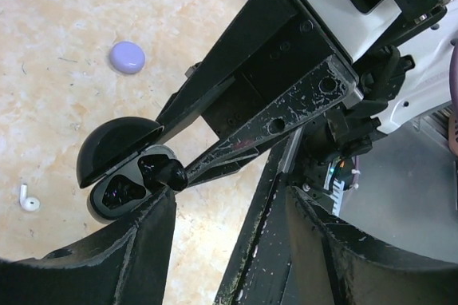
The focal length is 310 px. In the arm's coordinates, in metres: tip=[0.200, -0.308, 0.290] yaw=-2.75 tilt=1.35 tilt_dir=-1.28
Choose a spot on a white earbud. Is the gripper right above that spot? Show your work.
White earbud: at (28, 199)
Going straight down, the gripper lands at: (140, 261)
Offset right in the image ~ -0.132 m
Offset up in the image ~ 0.056 m
Image right, in the arm's axes = (cos(yaw), sin(yaw)) = (cos(-2.75), sin(-2.75)) = (-0.924, -0.382)
Image up, in the arm's axes = (-sin(yaw), cos(yaw)) = (0.382, -0.924)
Move = offset right * image right + offset up * image up = -0.132 * (-0.924, -0.382) + 0.056 * (0.382, -0.924) = (0.143, -0.001) m
New position = tip + move = (0.200, -0.308) + (0.143, -0.001) = (0.343, -0.309) m
Length of the move = sqrt(0.143**2 + (-0.001)**2) = 0.143 m
Lined up (within 0.02 m)? 0.143 >= 0.02, so no
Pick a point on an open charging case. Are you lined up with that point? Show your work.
Open charging case: at (117, 150)
Going straight down, the gripper lands at: (140, 261)
Offset right in the image ~ -0.053 m
Offset up in the image ~ 0.012 m
Image right, in the arm's axes = (cos(yaw), sin(yaw)) = (cos(-2.75), sin(-2.75)) = (-0.924, -0.382)
Image up, in the arm's axes = (-sin(yaw), cos(yaw)) = (0.382, -0.924)
Move = offset right * image right + offset up * image up = -0.053 * (-0.924, -0.382) + 0.012 * (0.382, -0.924) = (0.054, 0.009) m
New position = tip + move = (0.200, -0.308) + (0.054, 0.009) = (0.254, -0.299) m
Length of the move = sqrt(0.054**2 + 0.009**2) = 0.055 m
Lined up (within 0.02 m)? 0.055 >= 0.02, so no
